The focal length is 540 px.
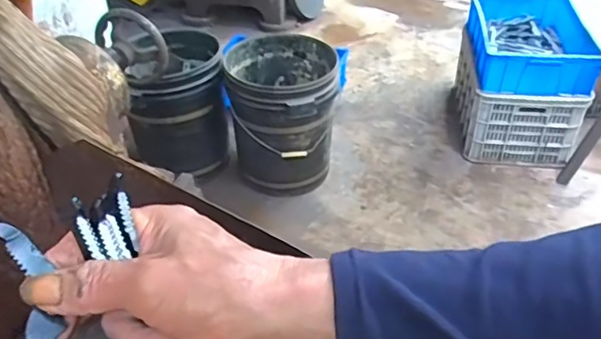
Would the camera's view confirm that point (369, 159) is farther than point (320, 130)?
Yes

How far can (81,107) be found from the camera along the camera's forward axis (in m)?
0.505

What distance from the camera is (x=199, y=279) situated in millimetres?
243

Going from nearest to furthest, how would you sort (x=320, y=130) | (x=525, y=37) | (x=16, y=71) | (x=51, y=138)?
(x=16, y=71) → (x=51, y=138) → (x=320, y=130) → (x=525, y=37)

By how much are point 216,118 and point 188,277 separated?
1.592 m

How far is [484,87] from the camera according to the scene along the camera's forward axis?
1.812 m

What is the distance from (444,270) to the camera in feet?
0.842

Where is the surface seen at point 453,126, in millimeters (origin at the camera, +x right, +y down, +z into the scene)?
(621, -176, 2206)

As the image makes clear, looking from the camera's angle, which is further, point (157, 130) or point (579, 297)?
point (157, 130)

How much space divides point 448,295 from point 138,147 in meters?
1.684

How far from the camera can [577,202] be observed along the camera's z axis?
1.839 m

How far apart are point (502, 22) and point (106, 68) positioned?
1.830 metres

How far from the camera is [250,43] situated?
185.0cm

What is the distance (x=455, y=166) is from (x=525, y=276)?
1794mm

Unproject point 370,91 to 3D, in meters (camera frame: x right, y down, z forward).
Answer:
(0.311, -0.347, 2.433)

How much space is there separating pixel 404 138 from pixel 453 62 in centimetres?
67.4

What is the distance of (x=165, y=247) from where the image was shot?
260mm

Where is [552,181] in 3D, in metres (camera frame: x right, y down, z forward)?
(0.899, 0.044, 1.937)

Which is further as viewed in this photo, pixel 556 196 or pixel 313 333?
pixel 556 196

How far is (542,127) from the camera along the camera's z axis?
6.125ft

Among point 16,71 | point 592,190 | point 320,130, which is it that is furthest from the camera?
point 592,190

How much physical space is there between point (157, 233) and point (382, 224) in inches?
59.68

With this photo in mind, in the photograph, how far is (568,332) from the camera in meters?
0.245
